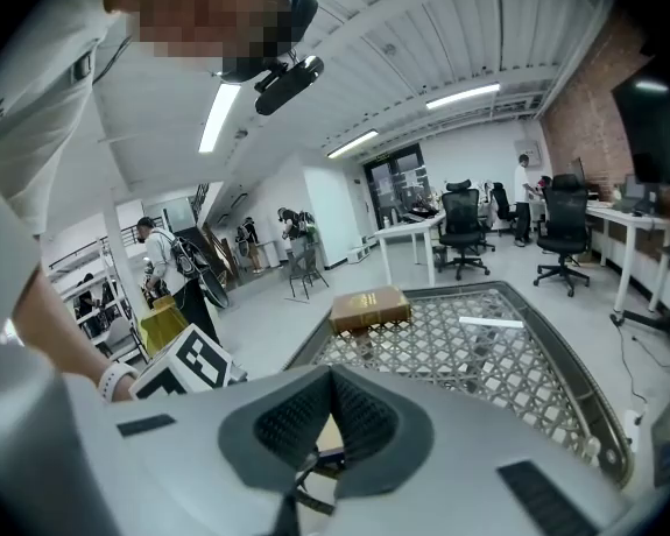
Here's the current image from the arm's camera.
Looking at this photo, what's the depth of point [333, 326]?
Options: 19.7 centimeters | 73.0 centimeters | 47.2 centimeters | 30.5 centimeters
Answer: 47.2 centimeters
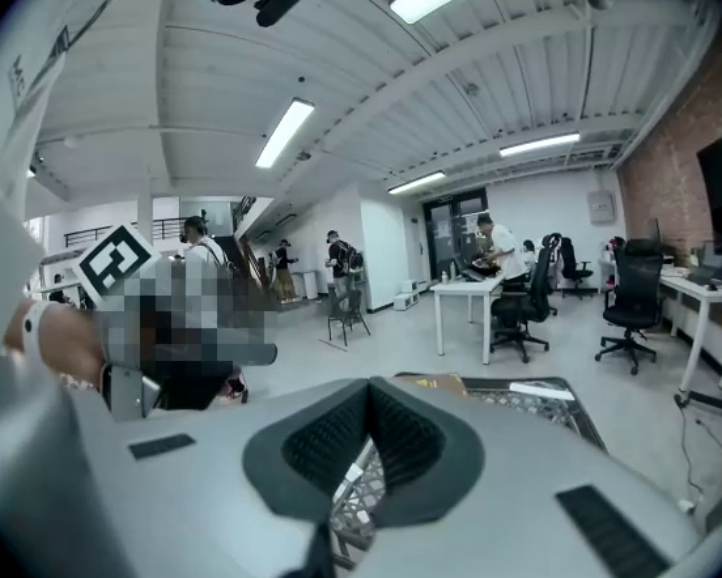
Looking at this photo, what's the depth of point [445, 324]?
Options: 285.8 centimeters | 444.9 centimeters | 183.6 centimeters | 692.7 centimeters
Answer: 285.8 centimeters
